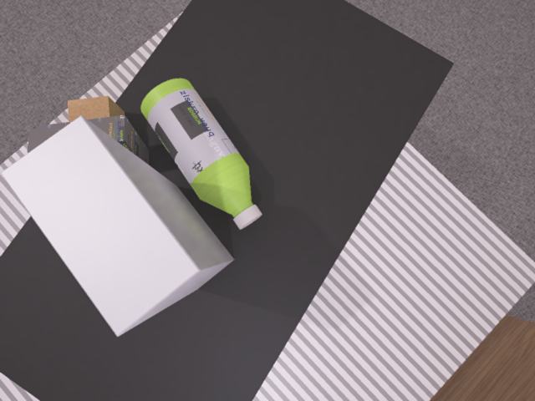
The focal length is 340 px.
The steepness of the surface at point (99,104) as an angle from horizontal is 0°.
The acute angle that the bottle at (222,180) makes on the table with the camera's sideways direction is 55°.
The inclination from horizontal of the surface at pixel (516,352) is 90°.
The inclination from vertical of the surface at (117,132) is 77°.
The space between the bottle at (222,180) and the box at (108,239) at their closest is 0.014 m.
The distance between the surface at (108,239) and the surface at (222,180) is 0.179 m.
